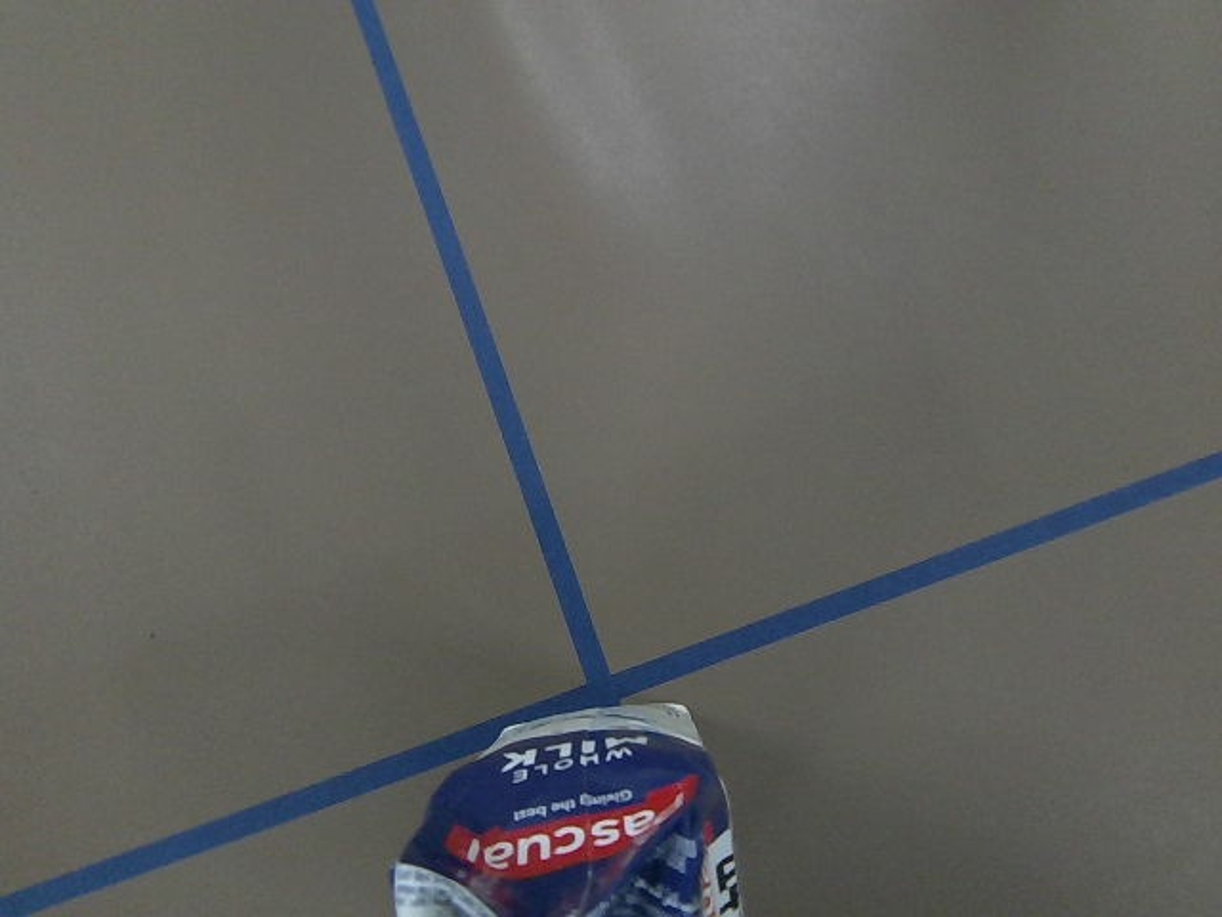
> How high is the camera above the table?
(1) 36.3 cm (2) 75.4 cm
1
